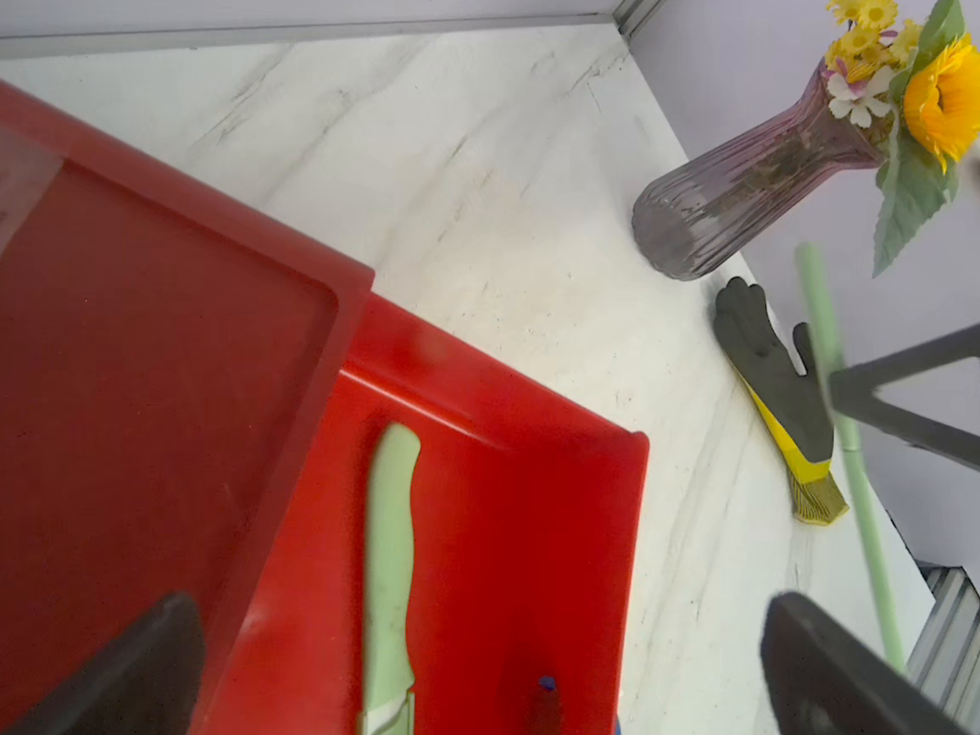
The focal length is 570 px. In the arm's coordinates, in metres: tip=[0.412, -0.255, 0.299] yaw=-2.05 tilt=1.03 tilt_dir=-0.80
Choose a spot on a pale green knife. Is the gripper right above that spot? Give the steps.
Pale green knife: pixel (386, 664)
Going straight down, the gripper lands at: (314, 625)
Offset right in the image ≈ 0.026 m
Offset up in the image ≈ -0.011 m
Image right, in the arm's axes = (cos(yaw), sin(yaw)) = (cos(-2.05), sin(-2.05)) = (-0.461, -0.887)
Image up, in the arm's axes = (-sin(yaw), cos(yaw)) = (0.887, -0.461)
Move = offset right × image right + offset up × image up = 0.026 × (-0.461, -0.887) + (-0.011) × (0.887, -0.461) = (-0.022, -0.018) m
Target = tip + move = (0.412, -0.255) + (-0.022, -0.018) = (0.390, -0.273) m
Length of the move = √((-0.022)² + (-0.018)²) = 0.028 m
Lined up (within 0.02 m)? 0.028 ≥ 0.02, so no
